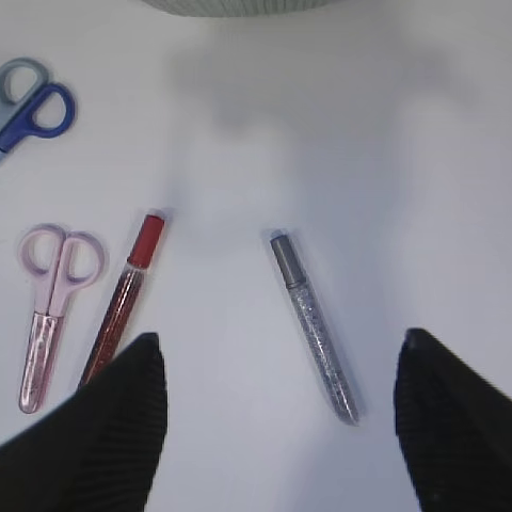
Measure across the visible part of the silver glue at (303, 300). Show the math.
True size ≈ 13.0 cm
Opposite edges: (277, 234), (352, 423)
Size in the image = √((352 - 277)² + (423 - 234)²) = 203 px
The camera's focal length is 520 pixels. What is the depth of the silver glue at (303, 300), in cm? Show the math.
Distance from the camera = focal length · true size / size in the image = 520 · 13.0 / 203 = 33.3 cm
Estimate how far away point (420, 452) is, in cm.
10.3
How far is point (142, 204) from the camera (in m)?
0.336
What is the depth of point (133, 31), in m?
0.326
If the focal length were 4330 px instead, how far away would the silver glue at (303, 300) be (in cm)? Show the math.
Distance from the camera = focal length · true size / size in the image = 4330 · 13.0 / 203 = 277.3 cm
